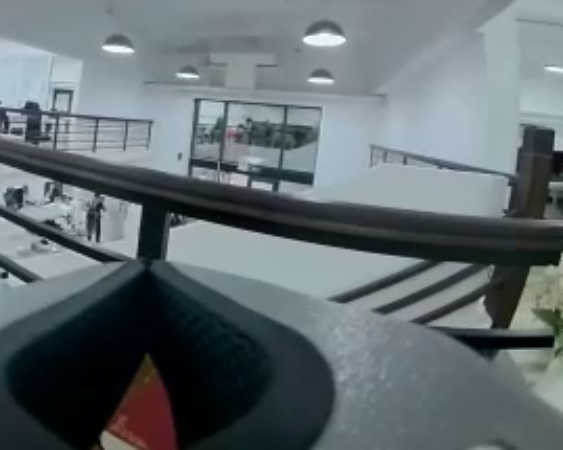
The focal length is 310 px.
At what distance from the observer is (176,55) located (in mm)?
5376

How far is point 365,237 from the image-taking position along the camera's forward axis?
1.982 ft

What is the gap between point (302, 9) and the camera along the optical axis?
4.35m

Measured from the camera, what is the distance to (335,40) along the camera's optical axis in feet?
11.32

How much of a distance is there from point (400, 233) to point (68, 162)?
0.72 m

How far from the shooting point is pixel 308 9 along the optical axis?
170.54 inches

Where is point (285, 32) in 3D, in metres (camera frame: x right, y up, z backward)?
(0.279, 3.191, -4.904)

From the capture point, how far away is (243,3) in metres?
4.10

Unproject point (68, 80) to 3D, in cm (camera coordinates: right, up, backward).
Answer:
(-367.0, 241.4, -425.3)

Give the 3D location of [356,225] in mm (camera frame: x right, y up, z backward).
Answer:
(130, -2, -598)

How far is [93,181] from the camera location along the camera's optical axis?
2.077 ft

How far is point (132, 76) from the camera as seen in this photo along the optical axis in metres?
5.08

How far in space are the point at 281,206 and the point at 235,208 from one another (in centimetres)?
8.6

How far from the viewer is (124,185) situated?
0.62 meters

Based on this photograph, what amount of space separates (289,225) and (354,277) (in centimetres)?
162.3
